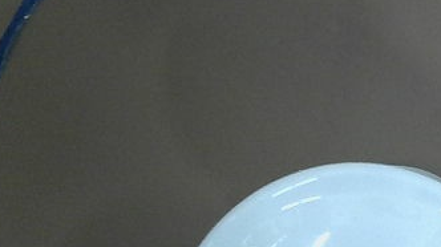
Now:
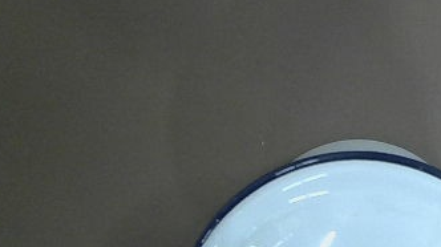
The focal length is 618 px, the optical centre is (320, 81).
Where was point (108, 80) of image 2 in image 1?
[158, 107]
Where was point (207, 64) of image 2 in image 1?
[251, 97]
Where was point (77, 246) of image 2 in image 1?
out of view
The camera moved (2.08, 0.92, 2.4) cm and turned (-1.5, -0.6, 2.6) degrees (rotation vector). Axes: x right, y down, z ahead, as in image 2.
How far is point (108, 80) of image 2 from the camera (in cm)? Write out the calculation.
Match in image 1: (158, 107)
Lens distortion: small
Corrected for the turn = (158, 107) rotated by (1.5, 0.6, -2.6) degrees = (166, 98)
Parallax in x = 166 - 108 = 58 px
Pixels from centre = 166 - 320 = -154 px
Depth = (focal length * move right - pixels from centre * move ahead) / parallax = (618 * 2.08 - (-154) * 2.4) / 58 = (1285.44 - (-369.6)) / 58 = 1655.04 / 58 = 28.5 cm
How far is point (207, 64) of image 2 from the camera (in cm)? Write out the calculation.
Match in image 1: (251, 97)
Lens distortion: small
Corrected for the turn = (251, 97) rotated by (1.5, 0.6, -2.6) degrees = (258, 84)
Parallax in x = 258 - 207 = 51 px
Pixels from centre = 258 - 320 = -62 px
Depth = (focal length * move right - pixels from centre * move ahead) / parallax = (618 * 2.08 - (-62) * 2.4) / 51 = (1285.44 - (-148.8)) / 51 = 1434.24 / 51 = 28.1 cm
